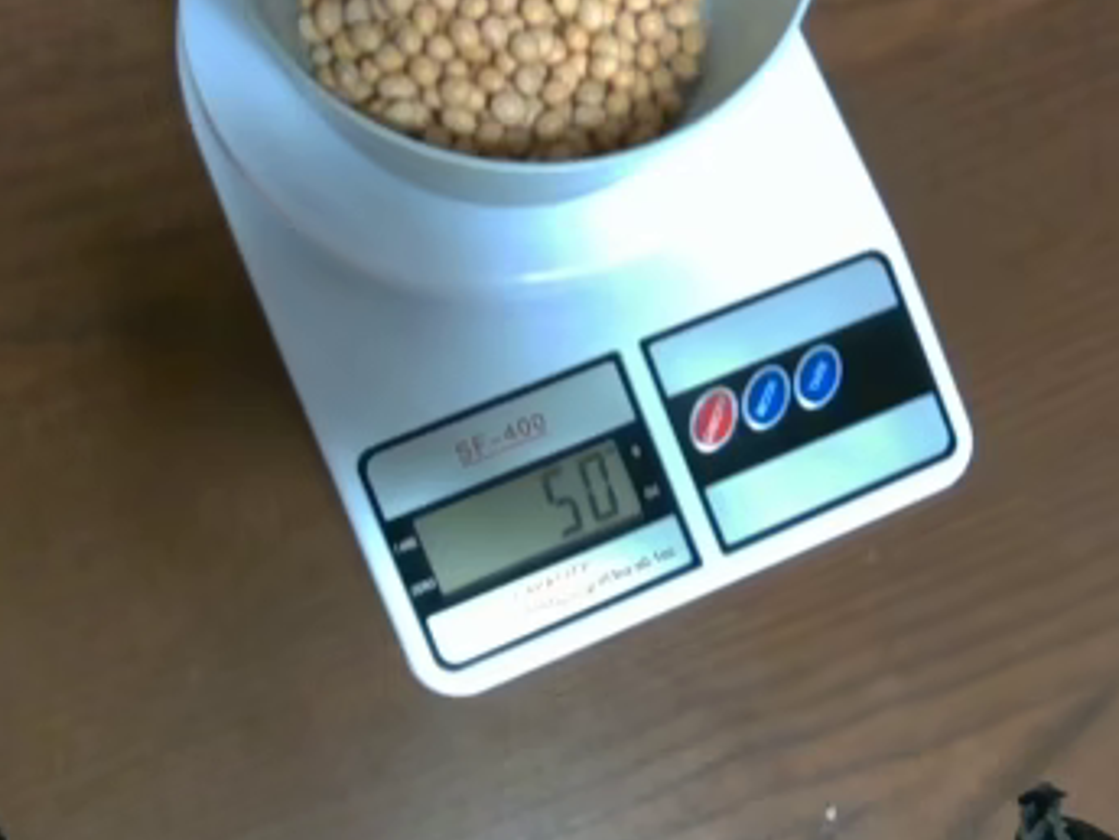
1. If the white bowl at x=753, y=8 were pushed sideways toward the image's middle, would it go left or right?
Left
2. If an object at the centre and the white bowl at x=753, y=8 were listed from right to left, would the white bowl at x=753, y=8 be listed after or before the centre object?
Before
